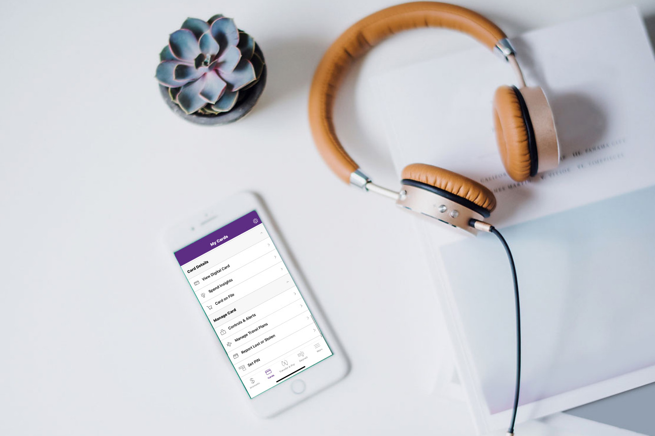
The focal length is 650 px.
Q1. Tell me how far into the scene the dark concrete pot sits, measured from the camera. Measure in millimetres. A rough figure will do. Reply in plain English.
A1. Around 438 mm.

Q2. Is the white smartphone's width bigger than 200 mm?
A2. No.

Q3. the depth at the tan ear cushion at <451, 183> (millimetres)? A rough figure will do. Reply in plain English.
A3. 385 mm from the camera.

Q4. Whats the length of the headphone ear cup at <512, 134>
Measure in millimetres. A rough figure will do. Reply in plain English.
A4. 59 mm.

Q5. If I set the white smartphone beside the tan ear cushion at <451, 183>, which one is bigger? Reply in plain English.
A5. Larger one: the white smartphone.

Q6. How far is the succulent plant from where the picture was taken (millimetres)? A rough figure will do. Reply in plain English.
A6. The camera is 412 mm from the succulent plant.

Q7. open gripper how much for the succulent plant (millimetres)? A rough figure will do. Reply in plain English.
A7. It's about 63 mm across.

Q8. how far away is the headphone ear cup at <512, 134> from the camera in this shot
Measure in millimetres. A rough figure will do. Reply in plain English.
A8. It's 389 mm away.

